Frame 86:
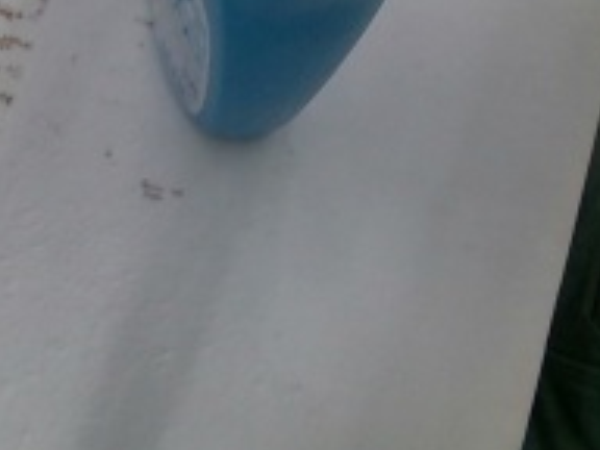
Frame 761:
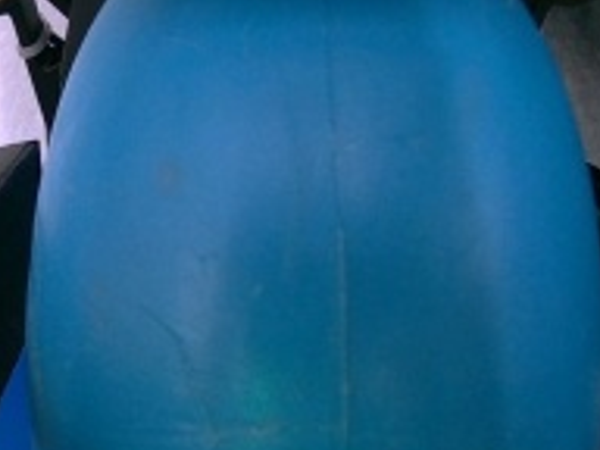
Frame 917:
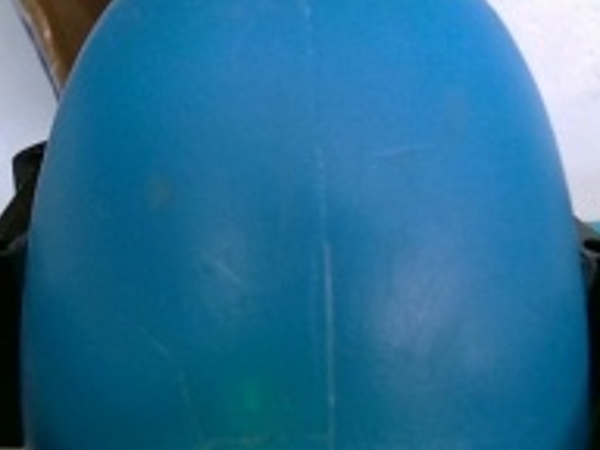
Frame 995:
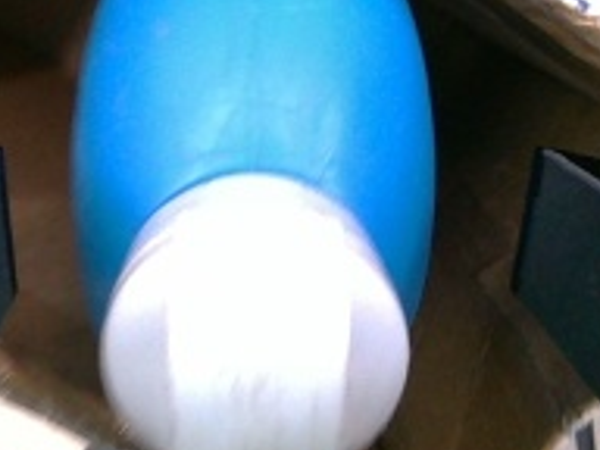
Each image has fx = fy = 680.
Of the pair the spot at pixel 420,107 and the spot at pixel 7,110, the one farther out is the spot at pixel 7,110.
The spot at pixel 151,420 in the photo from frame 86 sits 25.0 cm from the camera.
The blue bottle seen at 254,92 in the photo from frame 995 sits 7.0 cm from the camera.
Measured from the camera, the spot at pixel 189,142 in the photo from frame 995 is 6.9 cm away.
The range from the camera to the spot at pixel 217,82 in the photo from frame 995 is 7.0 cm.
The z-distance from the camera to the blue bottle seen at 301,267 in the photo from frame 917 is 6.6 cm.
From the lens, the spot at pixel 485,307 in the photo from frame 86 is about 28.0 cm away.
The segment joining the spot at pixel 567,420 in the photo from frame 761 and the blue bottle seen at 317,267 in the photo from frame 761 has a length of 2.7 cm.
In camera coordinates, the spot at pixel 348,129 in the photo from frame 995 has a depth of 7.2 cm.
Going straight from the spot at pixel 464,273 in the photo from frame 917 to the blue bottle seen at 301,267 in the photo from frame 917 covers 1.6 cm.
